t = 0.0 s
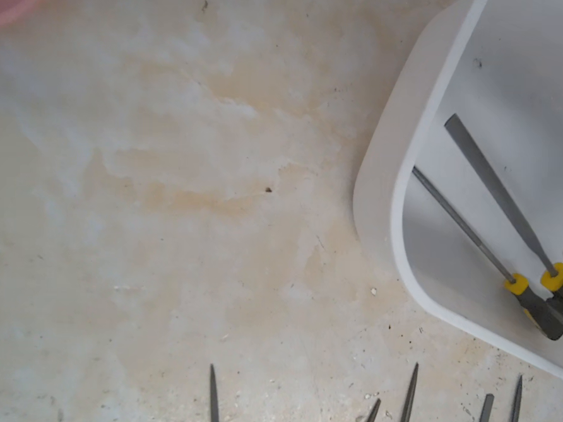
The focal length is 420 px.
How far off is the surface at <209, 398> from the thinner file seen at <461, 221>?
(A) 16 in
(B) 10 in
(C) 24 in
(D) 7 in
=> D
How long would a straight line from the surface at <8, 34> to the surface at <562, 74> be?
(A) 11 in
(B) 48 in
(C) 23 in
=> A
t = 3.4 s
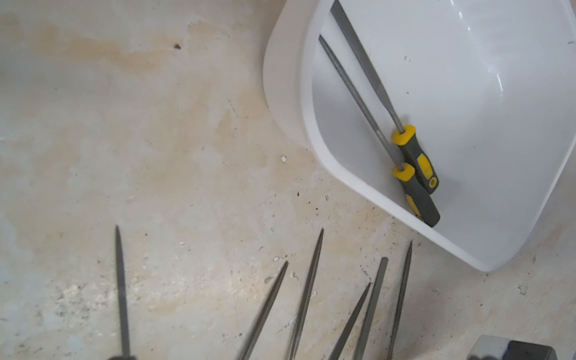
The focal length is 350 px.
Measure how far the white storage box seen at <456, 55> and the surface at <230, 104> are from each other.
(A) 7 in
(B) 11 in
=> A
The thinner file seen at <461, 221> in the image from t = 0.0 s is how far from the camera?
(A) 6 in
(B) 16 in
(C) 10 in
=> C
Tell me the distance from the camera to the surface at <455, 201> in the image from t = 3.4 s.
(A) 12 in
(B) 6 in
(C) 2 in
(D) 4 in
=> A
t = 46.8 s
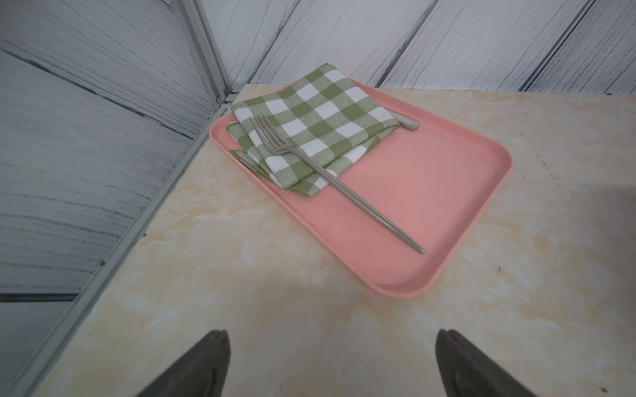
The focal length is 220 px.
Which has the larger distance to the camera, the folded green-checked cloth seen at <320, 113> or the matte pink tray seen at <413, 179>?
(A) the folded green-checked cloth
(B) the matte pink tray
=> A
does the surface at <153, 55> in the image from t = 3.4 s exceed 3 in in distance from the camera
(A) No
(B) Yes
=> B
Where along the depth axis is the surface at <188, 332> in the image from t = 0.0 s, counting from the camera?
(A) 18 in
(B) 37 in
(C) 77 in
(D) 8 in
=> D
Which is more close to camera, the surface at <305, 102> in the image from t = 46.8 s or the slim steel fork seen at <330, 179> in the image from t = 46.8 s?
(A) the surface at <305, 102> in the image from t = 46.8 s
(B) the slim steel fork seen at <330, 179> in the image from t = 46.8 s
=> B
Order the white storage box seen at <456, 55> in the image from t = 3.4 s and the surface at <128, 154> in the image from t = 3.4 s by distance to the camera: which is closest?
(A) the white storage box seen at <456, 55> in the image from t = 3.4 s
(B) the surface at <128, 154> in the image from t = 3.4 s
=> B
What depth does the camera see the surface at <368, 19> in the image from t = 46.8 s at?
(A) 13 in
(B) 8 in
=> A
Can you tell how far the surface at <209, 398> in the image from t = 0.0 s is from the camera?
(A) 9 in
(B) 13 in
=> A
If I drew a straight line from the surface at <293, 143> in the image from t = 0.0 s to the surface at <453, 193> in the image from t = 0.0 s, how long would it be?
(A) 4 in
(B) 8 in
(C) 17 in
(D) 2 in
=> A
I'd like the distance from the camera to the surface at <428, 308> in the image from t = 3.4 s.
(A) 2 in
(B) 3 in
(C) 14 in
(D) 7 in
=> C
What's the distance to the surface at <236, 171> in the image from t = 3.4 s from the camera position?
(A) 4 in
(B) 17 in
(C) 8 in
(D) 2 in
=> C
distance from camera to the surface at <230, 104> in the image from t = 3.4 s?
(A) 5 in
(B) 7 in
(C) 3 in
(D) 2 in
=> B
